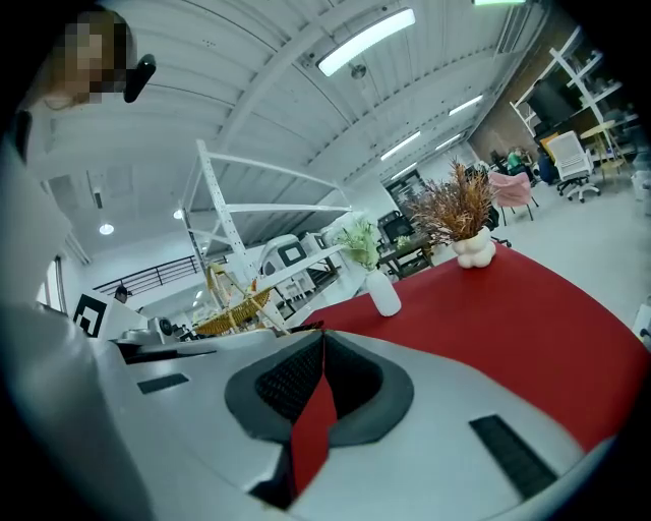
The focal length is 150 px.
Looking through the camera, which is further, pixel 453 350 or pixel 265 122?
pixel 265 122

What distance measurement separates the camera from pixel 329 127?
7.310 feet

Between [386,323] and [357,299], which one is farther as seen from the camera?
[357,299]

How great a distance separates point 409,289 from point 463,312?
0.221 meters

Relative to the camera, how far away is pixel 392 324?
0.325 meters

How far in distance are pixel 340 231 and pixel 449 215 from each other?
0.867 ft

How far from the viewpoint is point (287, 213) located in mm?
1181

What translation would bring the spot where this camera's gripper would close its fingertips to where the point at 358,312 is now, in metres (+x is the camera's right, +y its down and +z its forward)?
(0.114, 0.132, 0.382)

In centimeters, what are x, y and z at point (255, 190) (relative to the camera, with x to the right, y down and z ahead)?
(-67.0, -63.3, 132.2)

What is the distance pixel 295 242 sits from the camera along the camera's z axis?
3.752ft

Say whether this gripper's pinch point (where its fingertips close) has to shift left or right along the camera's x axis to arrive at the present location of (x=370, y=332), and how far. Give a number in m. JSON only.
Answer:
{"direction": "right", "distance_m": 0.114}

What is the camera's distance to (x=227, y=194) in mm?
1130

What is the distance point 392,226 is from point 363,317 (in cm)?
253.7

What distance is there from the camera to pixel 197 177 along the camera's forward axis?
2.570ft

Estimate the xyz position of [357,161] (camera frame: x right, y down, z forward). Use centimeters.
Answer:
(87.9, -270.7, 388.2)

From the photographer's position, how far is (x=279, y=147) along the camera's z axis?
7.005 ft

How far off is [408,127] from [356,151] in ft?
5.440

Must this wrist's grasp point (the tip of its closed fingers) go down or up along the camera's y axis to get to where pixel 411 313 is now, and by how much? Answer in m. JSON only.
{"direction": "down", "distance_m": 0.078}

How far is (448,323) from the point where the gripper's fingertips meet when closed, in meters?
0.260

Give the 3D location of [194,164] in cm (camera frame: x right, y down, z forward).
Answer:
(-84.2, -59.6, 71.5)

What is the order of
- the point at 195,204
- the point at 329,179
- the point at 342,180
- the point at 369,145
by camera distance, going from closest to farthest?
the point at 195,204
the point at 369,145
the point at 329,179
the point at 342,180

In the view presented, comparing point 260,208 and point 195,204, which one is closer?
point 260,208

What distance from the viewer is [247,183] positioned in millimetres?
1163

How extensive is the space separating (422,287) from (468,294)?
15.2cm

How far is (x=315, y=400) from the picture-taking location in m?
0.209

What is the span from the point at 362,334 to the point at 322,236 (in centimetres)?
127.4

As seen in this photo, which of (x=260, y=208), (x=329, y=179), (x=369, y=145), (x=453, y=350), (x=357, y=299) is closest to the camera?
(x=453, y=350)
